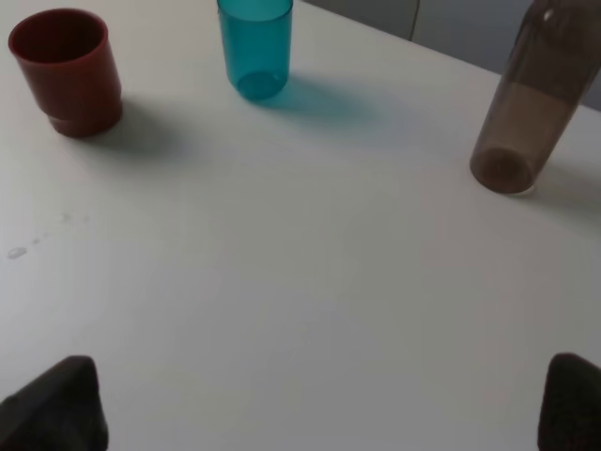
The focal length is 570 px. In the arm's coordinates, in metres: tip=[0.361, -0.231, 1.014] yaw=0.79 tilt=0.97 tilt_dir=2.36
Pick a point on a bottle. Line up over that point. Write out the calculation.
Bottle: at (526, 104)
Spot straight below the gripper: below the image
Error right in the image ≈ 0.175 m
Error up in the image ≈ 0.271 m
Image right, in the arm's axes = (cos(yaw), sin(yaw)) = (cos(0.79), sin(0.79)) = (0.704, 0.710)
Image up, in the arm's axes = (-sin(yaw), cos(yaw)) = (-0.710, 0.704)
Move = error right * image right + error up * image up = 0.175 * (0.704, 0.710) + 0.271 * (-0.710, 0.704) = (-0.069, 0.315) m
Goal = tip + move = (0.361, -0.231) + (-0.069, 0.315) = (0.292, 0.084) m
Length of the move = sqrt((-0.069)^2 + 0.315^2) = 0.322 m
Lined up already (within 0.02 m)? 0.322 >= 0.02, so no
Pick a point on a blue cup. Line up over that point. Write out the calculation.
Blue cup: at (254, 45)
Spot straight below the gripper: below the image
Error right in the image ≈ -0.034 m
Error up in the image ≈ 0.381 m
Image right, in the arm's axes = (cos(yaw), sin(yaw)) = (cos(0.79), sin(0.79)) = (0.704, 0.710)
Image up, in the arm's axes = (-sin(yaw), cos(yaw)) = (-0.710, 0.704)
Move = error right * image right + error up * image up = -0.034 * (0.704, 0.710) + 0.381 * (-0.710, 0.704) = (-0.294, 0.244) m
Goal = tip + move = (0.361, -0.231) + (-0.294, 0.244) = (0.067, 0.013) m
Length of the move = sqrt((-0.294)^2 + 0.244^2) = 0.382 m
Lined up already (within 0.02 m)? 0.382 >= 0.02, so no
